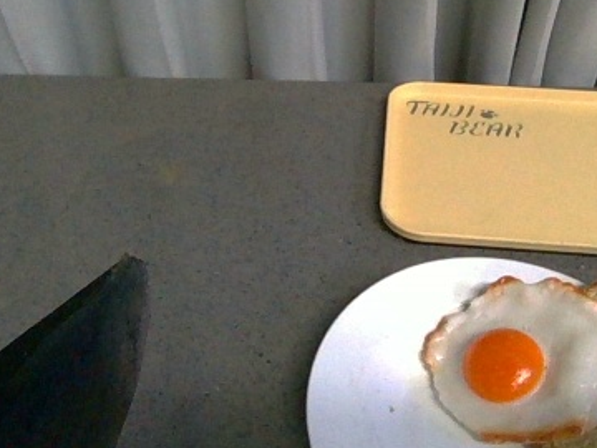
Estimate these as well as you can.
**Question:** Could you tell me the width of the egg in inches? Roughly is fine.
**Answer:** About 4 inches.

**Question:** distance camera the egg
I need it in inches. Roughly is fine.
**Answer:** About 13 inches.

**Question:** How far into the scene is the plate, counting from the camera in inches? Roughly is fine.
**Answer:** About 14 inches.

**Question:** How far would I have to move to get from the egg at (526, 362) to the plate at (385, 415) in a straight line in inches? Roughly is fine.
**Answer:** About 3 inches.

